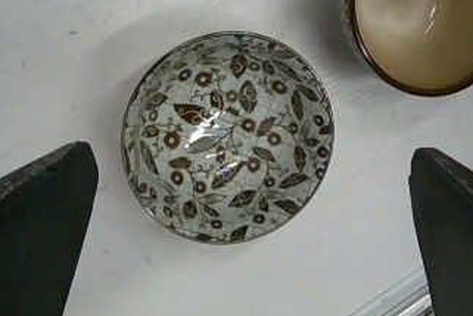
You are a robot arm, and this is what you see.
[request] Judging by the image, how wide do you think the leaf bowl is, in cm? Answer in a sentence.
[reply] The leaf bowl is roughly 11.7 centimetres across.
